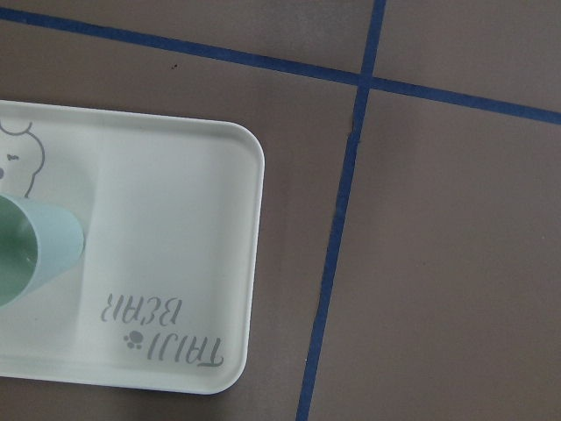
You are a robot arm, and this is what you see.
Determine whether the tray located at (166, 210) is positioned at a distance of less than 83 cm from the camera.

Yep.

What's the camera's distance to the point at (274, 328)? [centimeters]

Close to 34.5 cm.

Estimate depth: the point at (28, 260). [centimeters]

33.5 cm.

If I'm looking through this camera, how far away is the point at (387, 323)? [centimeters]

34.8 cm from the camera.

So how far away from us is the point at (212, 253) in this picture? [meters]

0.341 m or so.

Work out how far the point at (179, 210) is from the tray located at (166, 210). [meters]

The distance is about 0.010 m.

